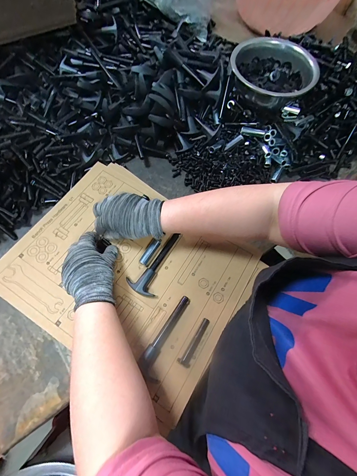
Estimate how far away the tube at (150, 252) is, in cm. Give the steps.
Opposite edges: (157, 240), (141, 265)
Real span: about 5.3 cm
Span in pixels = sqrt((157 - 141)^2 + (265 - 240)^2) = 30 px
Focal length: about 220 px
Depth = focal length * real span / span in pixels = 220 * 5.3 / 30 = 38.9 cm
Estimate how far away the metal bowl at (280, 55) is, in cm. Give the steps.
Opposite edges: (231, 71), (319, 71)
Real span: about 18.4 cm
Span in pixels = 319 - 231 = 88 px
Depth = focal length * real span / span in pixels = 220 * 18.4 / 88 = 46.0 cm
